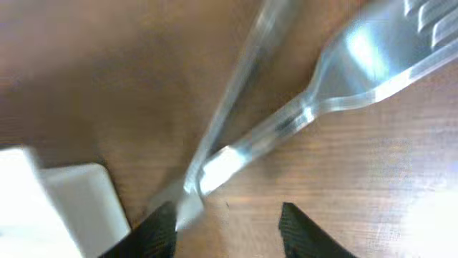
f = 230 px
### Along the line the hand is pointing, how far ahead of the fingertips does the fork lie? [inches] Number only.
0.5

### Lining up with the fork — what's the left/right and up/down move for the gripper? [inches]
2.3 right, 2.6 up

